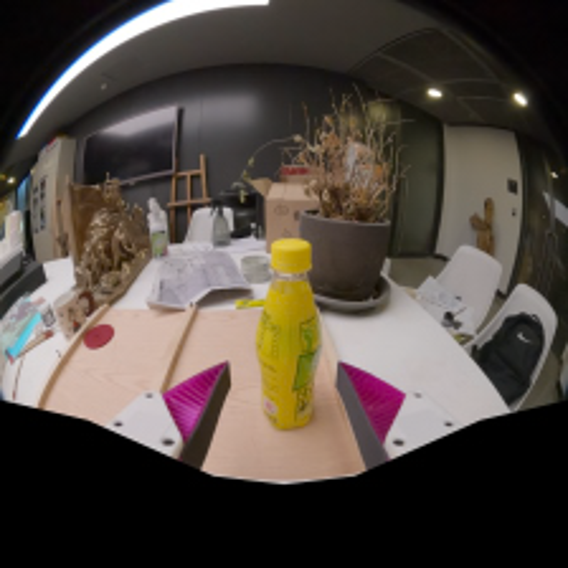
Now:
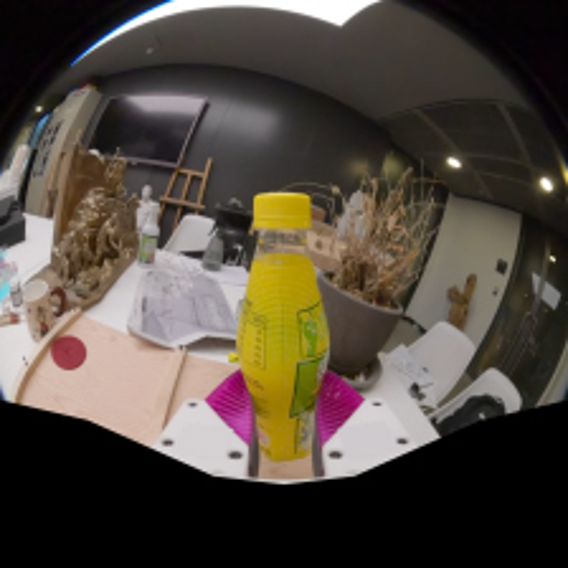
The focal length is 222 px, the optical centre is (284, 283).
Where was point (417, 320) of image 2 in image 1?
[448, 256]
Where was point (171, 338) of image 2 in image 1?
[184, 301]
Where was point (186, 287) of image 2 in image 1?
[198, 264]
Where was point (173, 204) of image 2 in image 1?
[182, 205]
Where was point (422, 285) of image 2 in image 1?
[444, 220]
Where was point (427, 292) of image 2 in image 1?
[451, 226]
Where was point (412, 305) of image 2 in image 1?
[439, 242]
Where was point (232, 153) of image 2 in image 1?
[220, 143]
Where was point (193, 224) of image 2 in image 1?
[204, 216]
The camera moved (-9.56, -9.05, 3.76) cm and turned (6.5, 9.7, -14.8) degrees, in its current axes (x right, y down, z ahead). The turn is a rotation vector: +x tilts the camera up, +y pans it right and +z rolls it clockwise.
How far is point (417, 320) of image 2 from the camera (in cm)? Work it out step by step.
In image 1: (448, 256)
Lens distortion: too large to triangulate
Estimated depth ≈ 348.0 cm
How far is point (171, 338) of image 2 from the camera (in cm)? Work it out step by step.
In image 1: (184, 301)
Lens distortion: too large to triangulate
Estimated depth ≈ 41.2 cm
